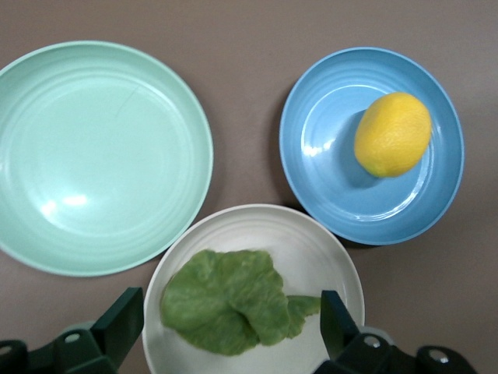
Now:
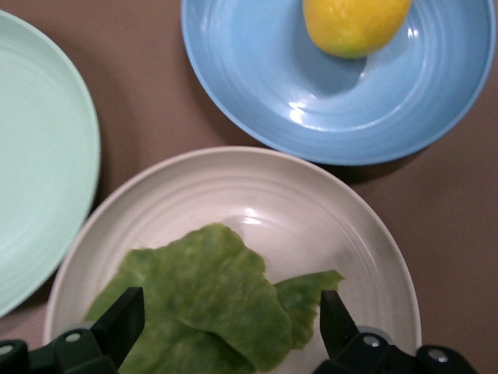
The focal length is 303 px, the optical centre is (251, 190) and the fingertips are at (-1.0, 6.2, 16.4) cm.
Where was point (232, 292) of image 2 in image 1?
[261, 294]
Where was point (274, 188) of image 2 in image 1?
[301, 237]
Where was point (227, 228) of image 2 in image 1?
[269, 255]
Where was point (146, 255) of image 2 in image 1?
[212, 256]
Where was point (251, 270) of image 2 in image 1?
[274, 284]
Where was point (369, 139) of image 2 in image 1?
[365, 225]
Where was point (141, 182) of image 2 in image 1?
[225, 213]
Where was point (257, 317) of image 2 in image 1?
[273, 313]
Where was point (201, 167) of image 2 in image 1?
[264, 212]
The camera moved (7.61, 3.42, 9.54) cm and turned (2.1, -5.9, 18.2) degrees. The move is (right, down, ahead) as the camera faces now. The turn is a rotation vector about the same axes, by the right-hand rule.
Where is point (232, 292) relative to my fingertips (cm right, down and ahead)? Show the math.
Same point in image 1: (261, 294)
Lens distortion: small
With the camera's turn undone = (261, 294) rotated by (-2.1, 5.9, -18.2) degrees = (327, 294)
Parallax in x = 327 − 232 = 95 px
Pixels from centre = 327 − 251 = 76 px
Depth = (focal length × move right − pixels from centre × move ahead) / parallax = (303 × 7.61 − 76 × 9.54) / 95 = (2305.83 − 725.04) / 95 = 1580.79 / 95 = 16.6 cm
Right of the camera = (x − centre x) × depth / focal length = (232 − 251) × 16.6 / 303 = -1.0 cm
Down from the camera = (y − centre y) × depth / focal length = (292 − 190) × 16.6 / 303 = 5.6 cm
Offset = (right, down, depth) − fingertips = (-1.0, 5.6, 16.6) − (-1.0, 6.2, 16.4) = (0.0, -0.6, 0.2) cm
Between the fingers? yes
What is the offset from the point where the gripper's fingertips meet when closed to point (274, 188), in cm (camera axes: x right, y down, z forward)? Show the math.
Same point in image 1: (301, 237)
Lens distortion: small
With the camera's turn undone = (301, 237) rotated by (-2.1, 5.9, -18.2) degrees = (348, 226)
Parallax in x = 348 − 274 = 74 px
Pixels from centre = 348 − 251 = 97 px
Depth = (focal length × move right − pixels from centre × move ahead) / parallax = (303 × 7.61 − 97 × 9.54) / 74 = (2305.83 − 925.38) / 74 = 1380.45 / 74 = 18.7 cm
Right of the camera = (x − centre x) × depth / focal length = (274 − 251) × 18.7 / 303 = 1.4 cm
Down from the camera = (y − centre y) × depth / focal length = (188 − 190) × 18.7 / 303 = -0.1 cm
Offset = (right, down, depth) − fingertips = (1.4, -0.1, 18.7) − (-1.0, 6.2, 16.4) = (2.4, -6.3, 2.3) cm
Between the fingers? no
